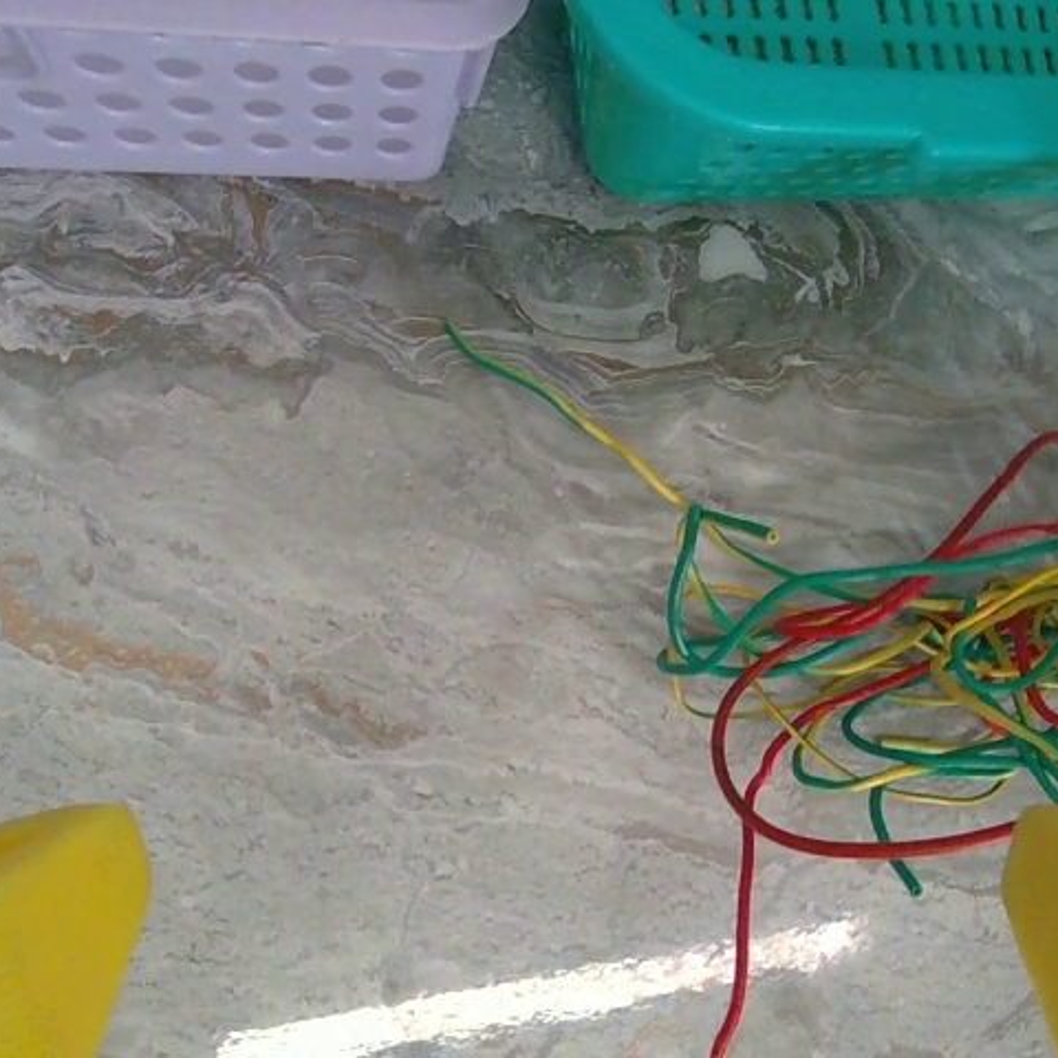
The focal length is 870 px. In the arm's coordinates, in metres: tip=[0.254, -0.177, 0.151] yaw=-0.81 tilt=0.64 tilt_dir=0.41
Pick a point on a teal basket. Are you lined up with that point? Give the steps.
Teal basket: at (715, 100)
Where the gripper would land, going straight down: (443, 741)
Gap right in the image ≈ 0.031 m
Gap up in the image ≈ 0.113 m
Image right, in the arm's axes = (cos(yaw), sin(yaw)) = (cos(-0.81), sin(-0.81)) = (0.689, -0.724)
Image up, in the arm's axes = (-sin(yaw), cos(yaw)) = (0.724, 0.689)
Move = gap right × image right + gap up × image up = 0.031 × (0.689, -0.724) + 0.113 × (0.724, 0.689) = (0.103, 0.055) m
Goal = tip + move = (0.254, -0.177) + (0.103, 0.055) = (0.357, -0.122) m
Length of the move = √(0.103² + 0.055²) = 0.117 m
Lined up (within 0.02 m)? 0.117 ≥ 0.02, so no
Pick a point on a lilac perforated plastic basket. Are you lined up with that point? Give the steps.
Lilac perforated plastic basket: at (342, 89)
Where the gripper would land, going straight down: (443, 741)
Gap right in the image ≈ -0.030 m
Gap up in the image ≈ 0.139 m
Image right, in the arm's axes = (cos(yaw), sin(yaw)) = (cos(-0.81), sin(-0.81)) = (0.689, -0.724)
Image up, in the arm's axes = (-sin(yaw), cos(yaw)) = (0.724, 0.689)
Move = gap right × image right + gap up × image up = -0.030 × (0.689, -0.724) + 0.139 × (0.724, 0.689) = (0.080, 0.117) m
Goal = tip + move = (0.254, -0.177) + (0.080, 0.117) = (0.334, -0.060) m
Length of the move = √(0.080² + 0.117²) = 0.142 m
Lined up (within 0.02 m)? 0.142 ≥ 0.02, so no
